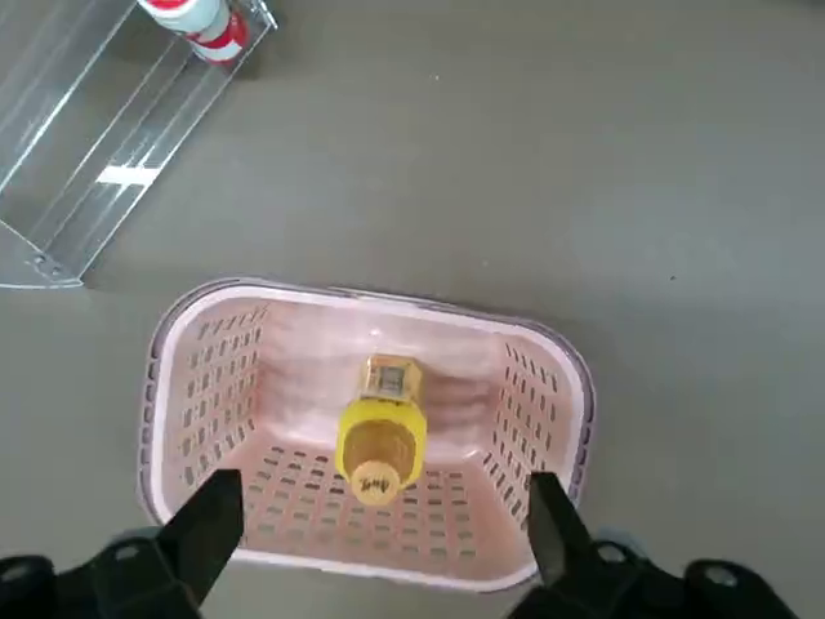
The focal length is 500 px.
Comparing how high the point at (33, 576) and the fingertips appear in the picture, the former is lower.
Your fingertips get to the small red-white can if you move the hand 150 mm to the left, 243 mm up and 254 mm forward.
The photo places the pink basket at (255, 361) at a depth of 480 mm.
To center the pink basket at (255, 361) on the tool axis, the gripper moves 150 mm to the left and 34 mm down.
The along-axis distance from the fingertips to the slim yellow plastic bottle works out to 161 mm.
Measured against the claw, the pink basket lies left.
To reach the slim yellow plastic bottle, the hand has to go left.
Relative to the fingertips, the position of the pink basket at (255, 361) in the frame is higher.
